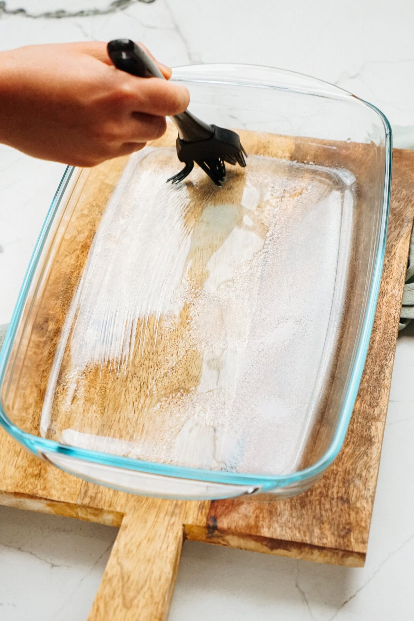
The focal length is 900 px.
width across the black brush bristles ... 6 cm
